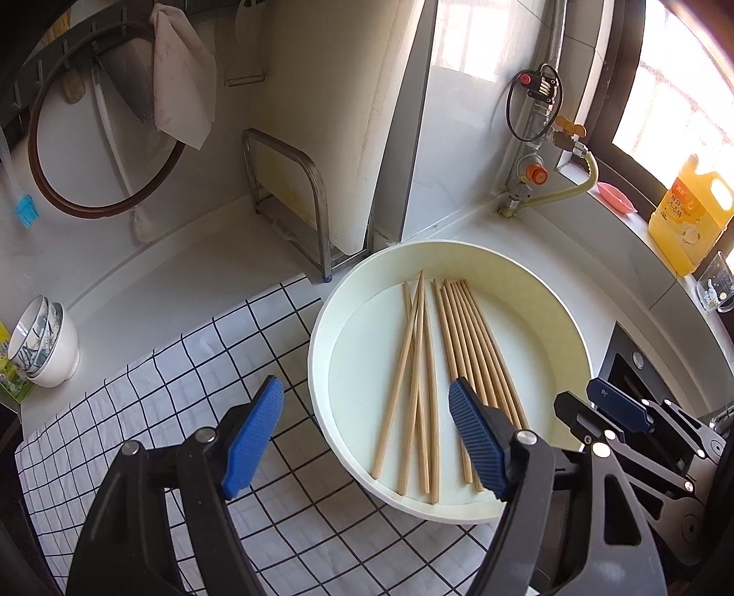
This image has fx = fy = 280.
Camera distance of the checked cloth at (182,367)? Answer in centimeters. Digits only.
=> 27.4
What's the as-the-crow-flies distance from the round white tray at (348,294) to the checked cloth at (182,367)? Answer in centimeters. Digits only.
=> 21.5
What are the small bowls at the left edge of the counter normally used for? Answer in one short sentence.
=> They are normally used for serving and eating food.
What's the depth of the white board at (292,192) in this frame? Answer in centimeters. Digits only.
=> 32.3
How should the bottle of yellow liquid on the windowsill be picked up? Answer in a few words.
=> Upright, by its handle.
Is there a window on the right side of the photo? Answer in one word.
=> Yes
